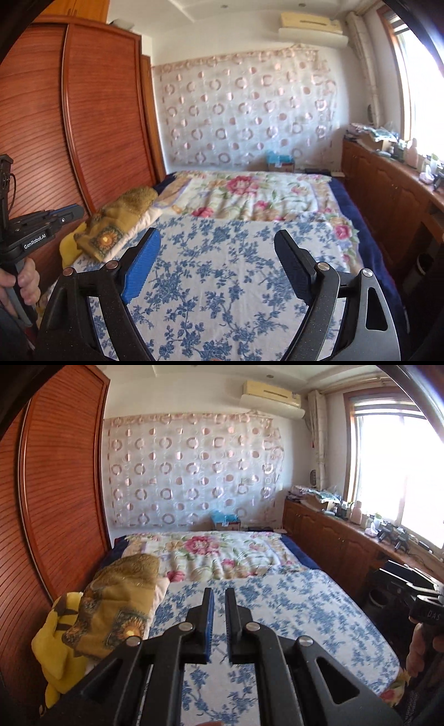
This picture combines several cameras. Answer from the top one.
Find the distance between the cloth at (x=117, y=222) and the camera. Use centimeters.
~42.5cm
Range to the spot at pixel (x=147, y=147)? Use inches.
~52.5in
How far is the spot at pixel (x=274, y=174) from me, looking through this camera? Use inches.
~55.9in
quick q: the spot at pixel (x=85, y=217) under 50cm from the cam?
no
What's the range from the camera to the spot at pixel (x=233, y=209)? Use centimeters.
~100.0cm
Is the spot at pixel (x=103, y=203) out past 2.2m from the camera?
no
